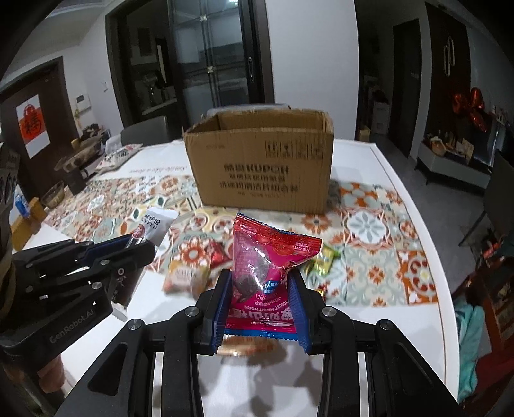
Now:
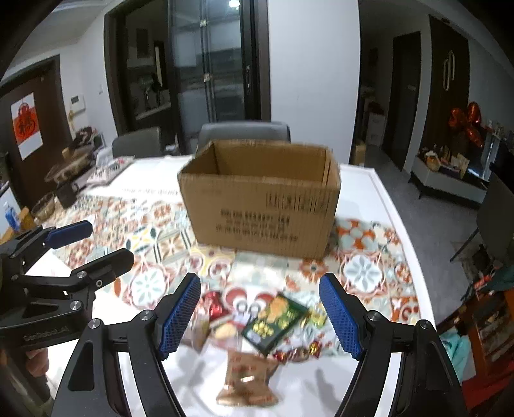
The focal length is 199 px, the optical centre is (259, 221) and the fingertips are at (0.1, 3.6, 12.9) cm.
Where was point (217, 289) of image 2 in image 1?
[220, 240]
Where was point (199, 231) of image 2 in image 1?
[205, 191]
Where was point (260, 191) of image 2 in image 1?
[259, 139]
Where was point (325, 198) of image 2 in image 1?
[320, 142]
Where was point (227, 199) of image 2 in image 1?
[230, 151]
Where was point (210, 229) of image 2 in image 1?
[214, 186]
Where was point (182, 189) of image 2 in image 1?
[189, 148]
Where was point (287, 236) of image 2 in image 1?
[288, 187]
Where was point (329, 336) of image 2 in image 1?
[335, 285]
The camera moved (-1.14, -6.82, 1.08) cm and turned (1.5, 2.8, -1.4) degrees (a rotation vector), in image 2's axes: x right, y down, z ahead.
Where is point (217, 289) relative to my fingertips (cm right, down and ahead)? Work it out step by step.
Match in image 1: (220, 240)
Lens distortion: too large to triangulate
Estimated depth ≈ 29.7 cm
Right of the camera ≈ -6.6 cm
Down from the camera ≈ 10.9 cm
Offset = (right, down, depth) − fingertips = (-6.6, 10.9, 29.7) − (0.1, 3.6, 12.9) = (-6.7, 7.3, 16.8) cm
Between the fingers? no
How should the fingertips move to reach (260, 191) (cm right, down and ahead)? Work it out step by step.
Match in image 1: (259, 139)
Lens distortion: too large to triangulate
Estimated depth ≈ 25.4 cm
Right of the camera = (x − centre x) × depth / focal length = (260 − 259) × 25.4 / 199 = 0.1 cm
Down from the camera = (y − centre y) × depth / focal length = (191 − 221) × 25.4 / 199 = -3.8 cm
Offset = (right, down, depth) − fingertips = (0.1, -3.8, 25.4) − (0.1, 3.6, 12.9) = (0.0, -7.4, 12.5) cm
Between the fingers? no
